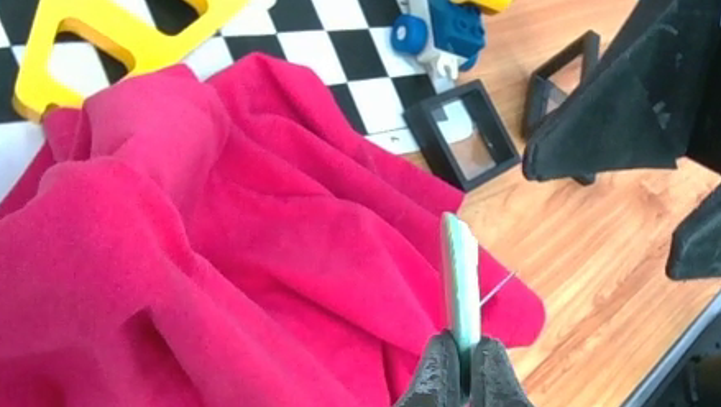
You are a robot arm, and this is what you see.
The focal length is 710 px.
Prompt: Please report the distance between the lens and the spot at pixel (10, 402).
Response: 276 millimetres

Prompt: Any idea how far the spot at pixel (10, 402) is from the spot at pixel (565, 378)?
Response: 354 millimetres

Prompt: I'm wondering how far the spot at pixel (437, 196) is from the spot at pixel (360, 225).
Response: 94 millimetres

